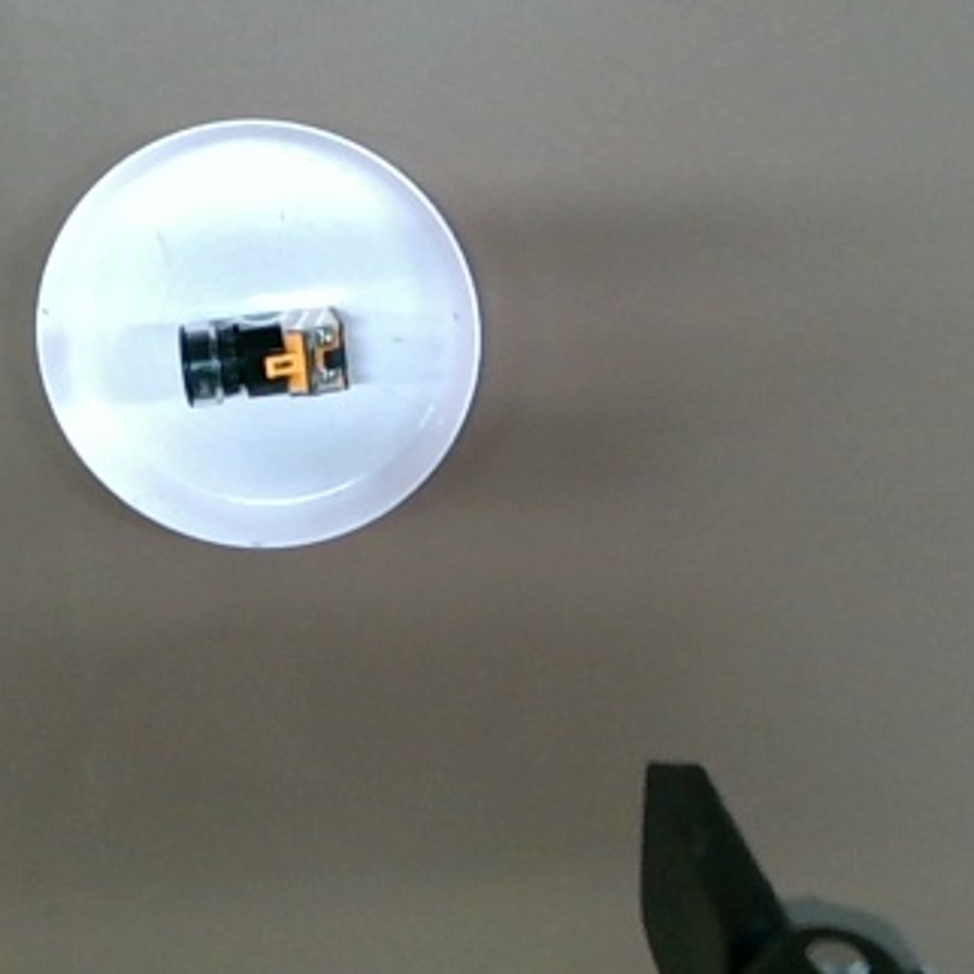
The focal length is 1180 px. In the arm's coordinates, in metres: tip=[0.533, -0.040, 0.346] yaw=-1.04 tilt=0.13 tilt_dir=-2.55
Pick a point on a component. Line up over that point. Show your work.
Component: at (291, 352)
Spot straight below the gripper: (347, 303)
Gap right in the image ≈ -0.022 m
Gap up in the image ≈ -0.015 m
Image right, in the arm's axes = (cos(yaw), sin(yaw)) = (cos(-1.04), sin(-1.04)) = (0.506, -0.862)
Image up, in the arm's axes = (-sin(yaw), cos(yaw)) = (0.862, 0.506)
Move = gap right · image right + gap up · image up = -0.022 · (0.506, -0.862) + (-0.015) · (0.862, 0.506) = (-0.024, 0.011) m
Target = tip + move = (0.533, -0.040) + (-0.024, 0.011) = (0.509, -0.029) m
Distance to move = √((-0.024)² + 0.011²) = 0.026 m
Lined up before the move (within 0.02 m)? 0.026 ≥ 0.02, so no
